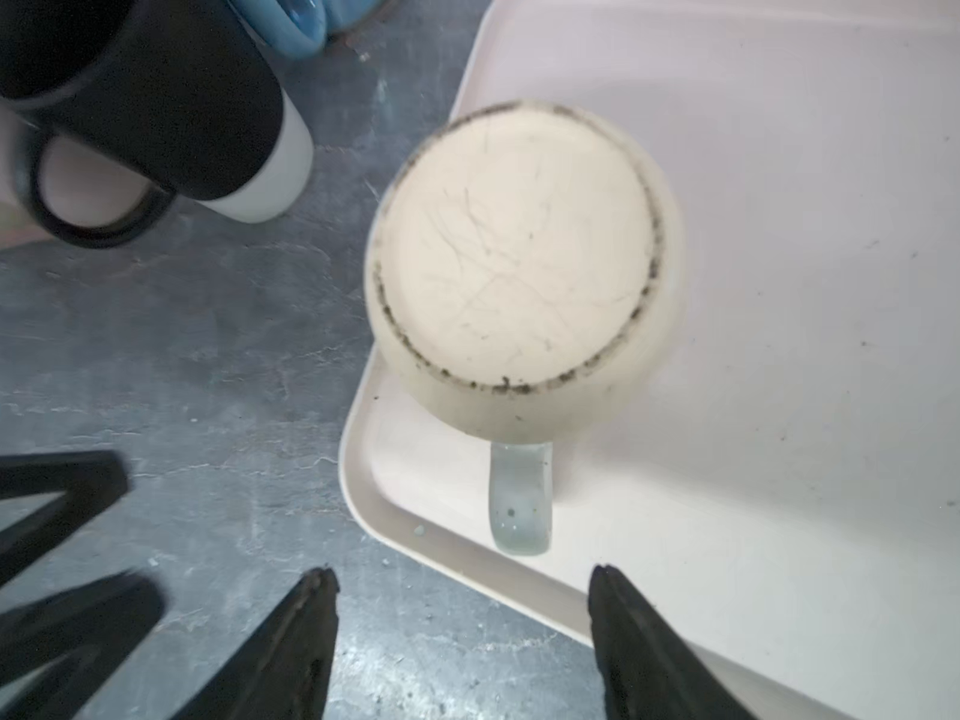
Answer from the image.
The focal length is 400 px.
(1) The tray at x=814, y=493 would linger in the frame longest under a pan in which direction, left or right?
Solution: right
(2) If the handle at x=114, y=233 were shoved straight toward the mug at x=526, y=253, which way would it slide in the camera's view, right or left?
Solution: right
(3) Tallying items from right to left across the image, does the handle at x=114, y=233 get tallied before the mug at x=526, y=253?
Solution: no
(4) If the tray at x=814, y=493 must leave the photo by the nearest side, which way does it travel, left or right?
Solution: right
